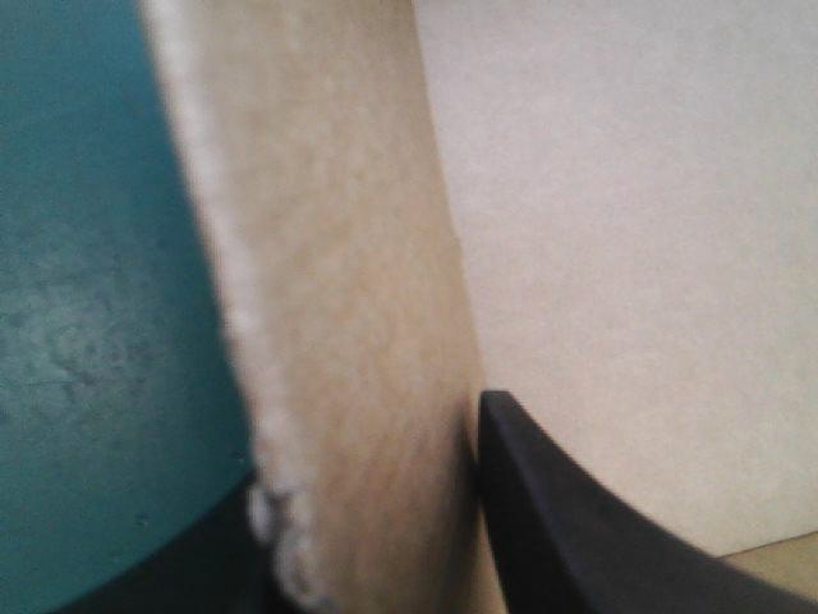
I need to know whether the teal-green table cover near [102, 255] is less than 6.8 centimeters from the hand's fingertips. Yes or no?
no
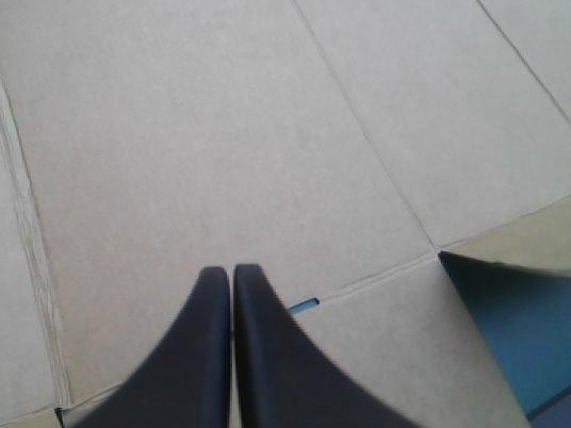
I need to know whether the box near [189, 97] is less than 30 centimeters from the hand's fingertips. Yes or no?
yes
